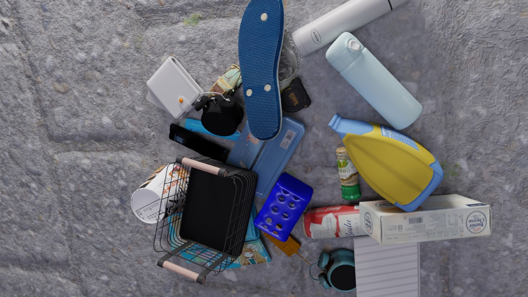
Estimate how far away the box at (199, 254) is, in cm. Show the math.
Edges: (170, 244), (259, 235)
Physical size ≈ 21.8 cm
Apparent size = √((259 − 170)² + (244 − 235)²) = 89 px
Focal length ≈ 380 px
Distance = focal length × physical size ÷ apparent size = 380 × 21.8 ÷ 89 = 93.1 cm
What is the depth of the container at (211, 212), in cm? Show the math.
Edges: (221, 161), (187, 278)
Physical size ≈ 25.9 cm
Apparent size = √((221 − 187)² + (278 − 161)²) = 122 px
Distance = focal length × physical size ÷ apparent size = 380 × 25.9 ÷ 122 = 80.7 cm
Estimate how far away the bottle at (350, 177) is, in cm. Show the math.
Edges: (343, 146), (351, 200)
Physical size ≈ 11.4 cm
Apparent size = √((351 − 343)² + (200 − 146)²) = 55 px
Distance = focal length × physical size ÷ apparent size = 380 × 11.4 ÷ 55 = 78.8 cm
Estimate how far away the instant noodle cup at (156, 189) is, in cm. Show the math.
Edges: (187, 168), (137, 218)
Physical size ≈ 16.6 cm
Apparent size = √((187 − 137)² + (218 − 168)²) = 71 px
Distance = focal length × physical size ÷ apparent size = 380 × 16.6 ÷ 71 = 88.8 cm
